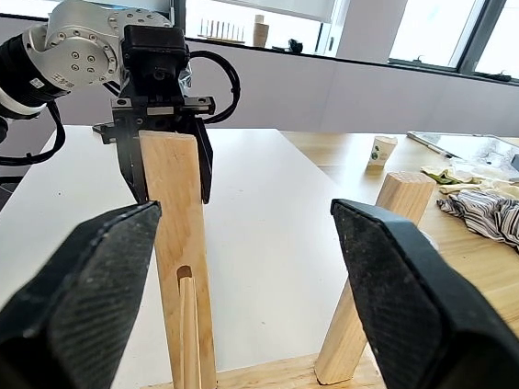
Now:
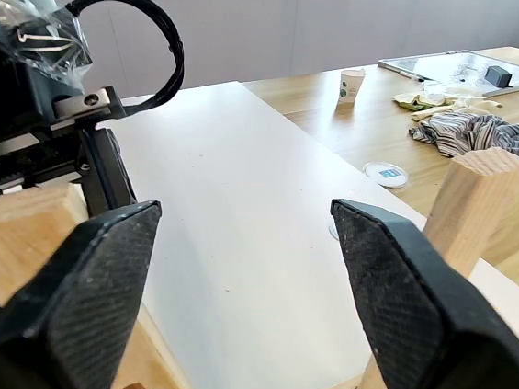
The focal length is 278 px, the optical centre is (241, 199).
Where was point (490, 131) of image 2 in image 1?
[517, 215]
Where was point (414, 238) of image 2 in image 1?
on the gripper
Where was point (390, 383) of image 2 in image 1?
on the gripper
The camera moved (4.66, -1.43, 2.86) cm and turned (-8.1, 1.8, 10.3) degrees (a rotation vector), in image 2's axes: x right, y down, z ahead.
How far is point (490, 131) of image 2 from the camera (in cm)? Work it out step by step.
In image 1: (517, 215)
Lens distortion: small
Without the rotation = (517, 215) rotated by (8.1, -1.8, -10.3) degrees = (499, 128)
Shift in x = 499 - 490 = 9 px, too small to triangulate
Depth by eye: about 55.4 cm
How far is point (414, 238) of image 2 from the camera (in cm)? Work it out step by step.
In image 1: it moves with the camera, so can't triangulate
Depth by eye: about 6.6 cm
